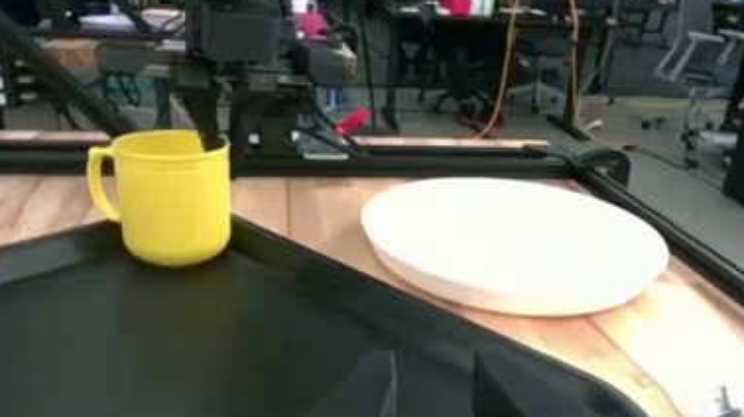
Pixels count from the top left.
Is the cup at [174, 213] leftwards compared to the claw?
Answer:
yes
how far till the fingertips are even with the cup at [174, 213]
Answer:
0.368 meters ahead.
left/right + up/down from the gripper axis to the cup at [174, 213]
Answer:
Move 0.170 meters to the left and 0.067 meters down.
